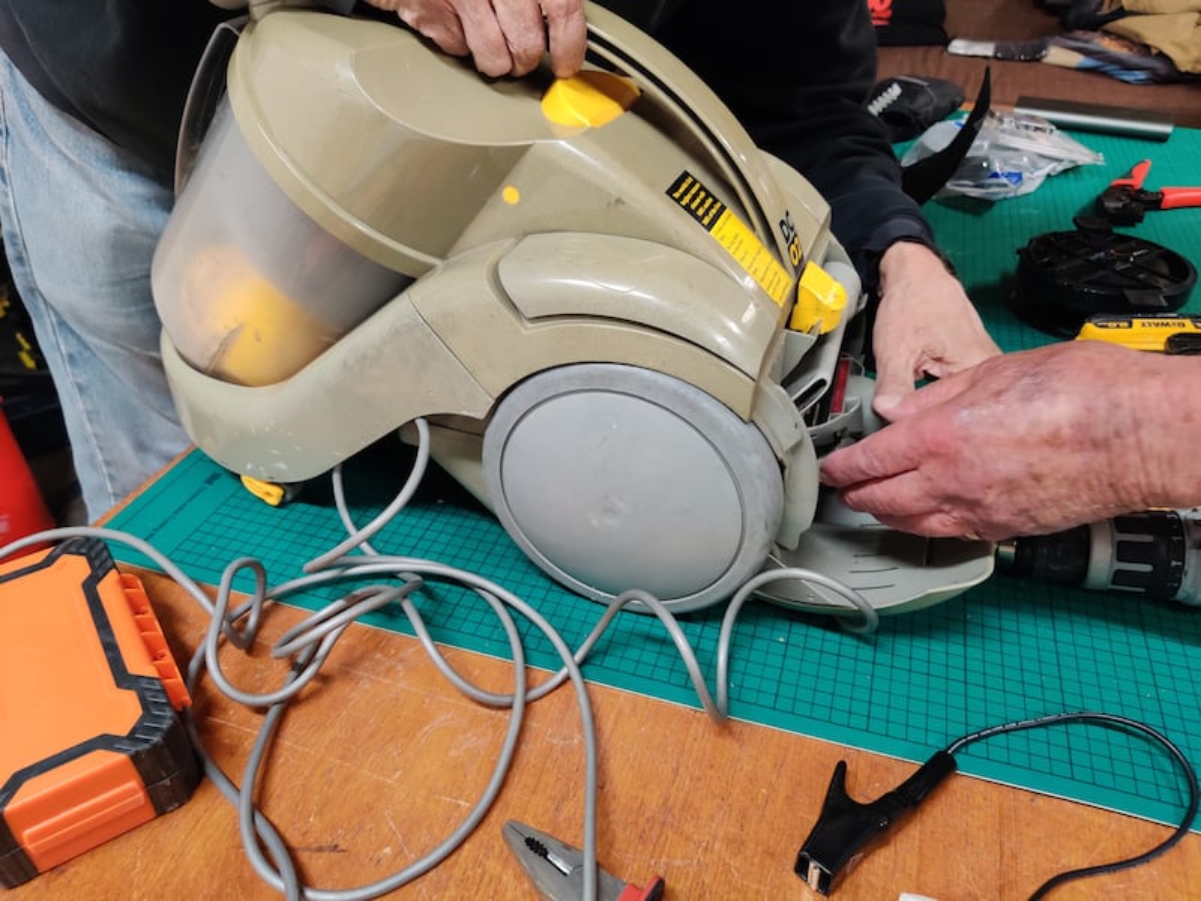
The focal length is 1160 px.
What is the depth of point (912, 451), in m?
0.627
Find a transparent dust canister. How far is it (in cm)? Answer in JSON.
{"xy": [254, 271], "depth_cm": 66.8}
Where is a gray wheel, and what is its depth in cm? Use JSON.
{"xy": [631, 484], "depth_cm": 62.8}
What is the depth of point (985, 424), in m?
0.601
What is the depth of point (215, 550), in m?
0.751
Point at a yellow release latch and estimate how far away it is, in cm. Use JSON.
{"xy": [589, 99], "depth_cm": 61.3}
